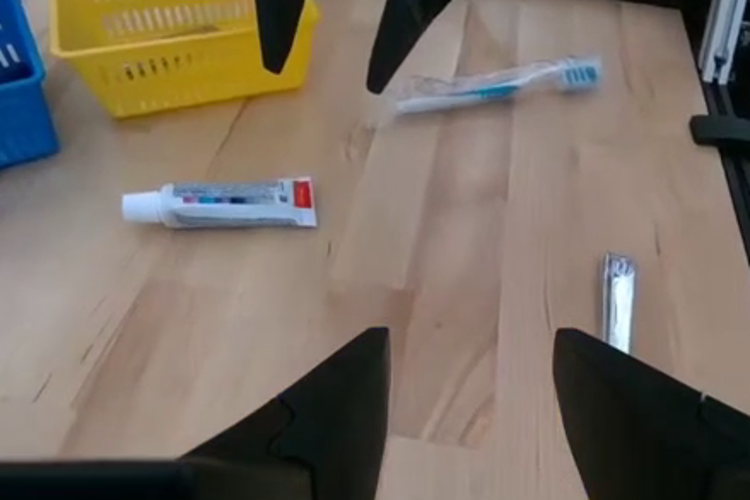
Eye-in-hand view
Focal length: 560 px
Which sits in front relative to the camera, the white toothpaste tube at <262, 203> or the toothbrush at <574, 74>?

The closer one is the white toothpaste tube.

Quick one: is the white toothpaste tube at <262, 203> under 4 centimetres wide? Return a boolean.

true

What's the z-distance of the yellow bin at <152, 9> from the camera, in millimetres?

396 millimetres or so.

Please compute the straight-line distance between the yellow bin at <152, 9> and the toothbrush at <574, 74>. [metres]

I get 0.310 metres.

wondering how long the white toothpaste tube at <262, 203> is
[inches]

It measures roughly 3.9 inches.

